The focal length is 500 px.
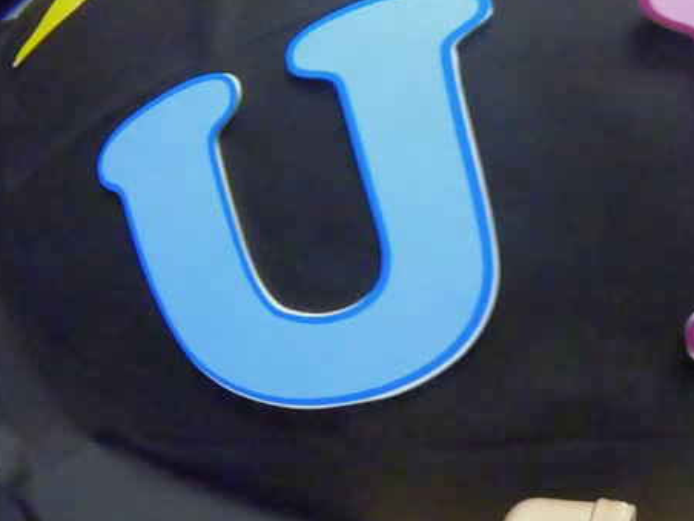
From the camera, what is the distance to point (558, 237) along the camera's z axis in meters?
0.294

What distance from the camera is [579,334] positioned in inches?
12.02

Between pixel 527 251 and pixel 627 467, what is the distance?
230 mm

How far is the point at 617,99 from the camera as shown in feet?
0.836

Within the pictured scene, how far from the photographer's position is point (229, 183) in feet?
1.283

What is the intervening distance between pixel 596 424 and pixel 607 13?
1.128 feet

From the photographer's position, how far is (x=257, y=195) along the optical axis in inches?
15.02

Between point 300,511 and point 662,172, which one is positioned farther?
point 300,511

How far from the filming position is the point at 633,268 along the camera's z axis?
0.274m

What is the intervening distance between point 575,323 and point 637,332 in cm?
4.5

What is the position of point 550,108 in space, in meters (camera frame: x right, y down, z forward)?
(0.112, -0.112, 0.276)

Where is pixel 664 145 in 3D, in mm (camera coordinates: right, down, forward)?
(176, -90, 246)

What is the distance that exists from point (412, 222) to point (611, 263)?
13.4cm

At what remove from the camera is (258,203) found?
382mm

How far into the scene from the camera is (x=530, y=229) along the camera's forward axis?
30.0cm

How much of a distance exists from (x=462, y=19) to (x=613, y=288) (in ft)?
0.740

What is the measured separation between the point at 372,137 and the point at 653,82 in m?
0.176

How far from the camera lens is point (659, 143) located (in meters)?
0.248

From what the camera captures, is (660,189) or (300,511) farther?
(300,511)

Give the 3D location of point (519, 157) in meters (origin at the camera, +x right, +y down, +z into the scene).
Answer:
(0.100, -0.076, 0.291)
